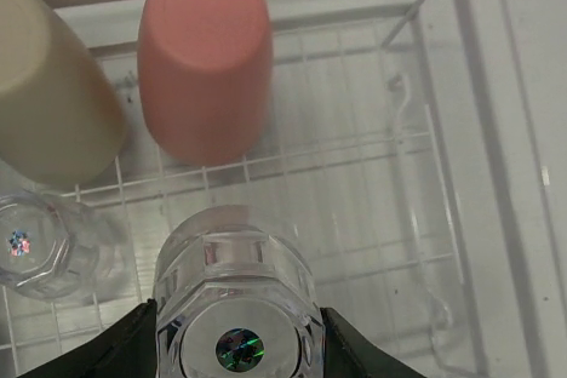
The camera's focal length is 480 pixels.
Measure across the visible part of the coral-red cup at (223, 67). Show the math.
Physical size ≈ 6.3 cm
Edge pixels: (137, 67), (271, 67)
Size in the image = 271 − 137 = 134 px
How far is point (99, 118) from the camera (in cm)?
24.9
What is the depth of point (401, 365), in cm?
9.7
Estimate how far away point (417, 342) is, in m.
0.361
